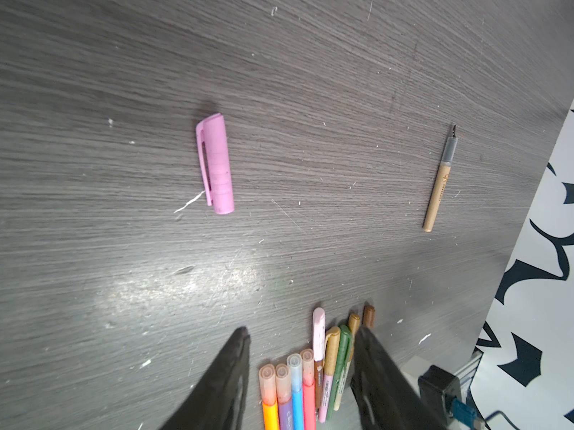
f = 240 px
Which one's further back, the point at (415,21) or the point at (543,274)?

point at (543,274)

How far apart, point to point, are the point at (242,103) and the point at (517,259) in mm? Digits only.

743

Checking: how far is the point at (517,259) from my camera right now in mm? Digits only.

565

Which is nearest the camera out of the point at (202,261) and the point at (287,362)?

point at (202,261)

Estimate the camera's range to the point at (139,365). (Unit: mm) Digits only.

182

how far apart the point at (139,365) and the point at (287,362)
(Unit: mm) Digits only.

133

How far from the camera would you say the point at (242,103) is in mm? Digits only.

156

